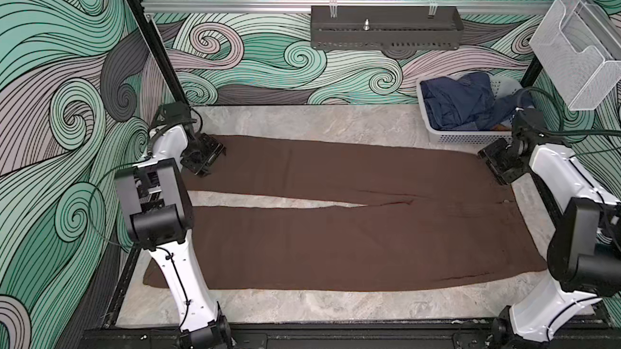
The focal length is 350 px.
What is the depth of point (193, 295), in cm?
61.6
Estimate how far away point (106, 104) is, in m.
0.867
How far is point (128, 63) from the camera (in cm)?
95.8
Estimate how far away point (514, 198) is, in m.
1.001
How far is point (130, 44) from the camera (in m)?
0.969
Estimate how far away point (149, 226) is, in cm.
55.4
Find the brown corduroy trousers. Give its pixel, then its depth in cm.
(446, 229), 92.8 cm
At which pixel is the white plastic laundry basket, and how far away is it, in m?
(500, 85), 1.209 m
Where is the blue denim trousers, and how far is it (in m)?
(466, 101), 1.148 m
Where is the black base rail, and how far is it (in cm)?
(509, 343), 65.0 cm
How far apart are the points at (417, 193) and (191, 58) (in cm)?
84.1
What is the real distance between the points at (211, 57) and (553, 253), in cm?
105.1
